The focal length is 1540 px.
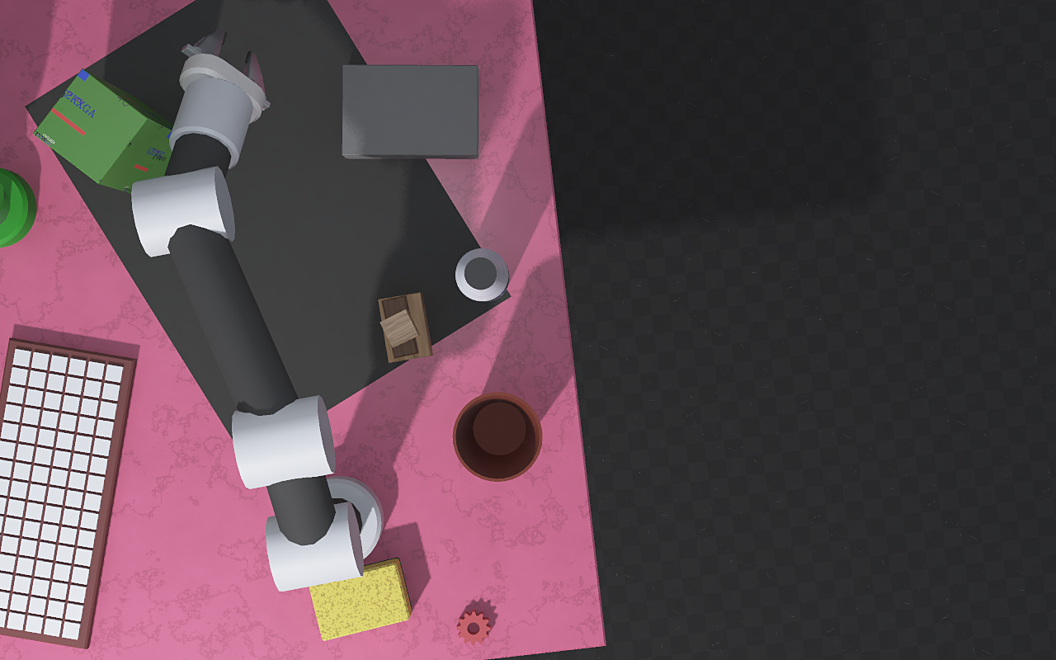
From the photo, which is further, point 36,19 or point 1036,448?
point 1036,448

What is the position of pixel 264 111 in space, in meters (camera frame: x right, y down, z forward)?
(-0.271, -0.224, 1.581)

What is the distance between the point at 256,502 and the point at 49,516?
0.21 m

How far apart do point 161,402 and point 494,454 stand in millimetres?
347

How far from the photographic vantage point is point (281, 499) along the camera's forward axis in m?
1.34

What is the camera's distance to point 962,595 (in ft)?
7.25

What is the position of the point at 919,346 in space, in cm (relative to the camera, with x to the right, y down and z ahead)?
(56.1, 2.3, 220.7)

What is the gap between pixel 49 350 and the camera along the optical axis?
1.57m

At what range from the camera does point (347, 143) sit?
60.78 inches

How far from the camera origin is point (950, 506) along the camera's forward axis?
2209 mm

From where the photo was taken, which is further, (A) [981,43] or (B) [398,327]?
(A) [981,43]

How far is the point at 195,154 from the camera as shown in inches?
54.67

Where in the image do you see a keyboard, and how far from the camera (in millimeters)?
(58, 485), 1568 millimeters

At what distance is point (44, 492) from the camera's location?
5.145 feet

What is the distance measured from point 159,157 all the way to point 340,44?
0.729 ft

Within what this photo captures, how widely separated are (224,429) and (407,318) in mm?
241

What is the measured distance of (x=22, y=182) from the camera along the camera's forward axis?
155.9 centimetres

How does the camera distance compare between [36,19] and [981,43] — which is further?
[981,43]

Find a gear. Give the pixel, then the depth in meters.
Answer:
(468, 633), 1.574 meters
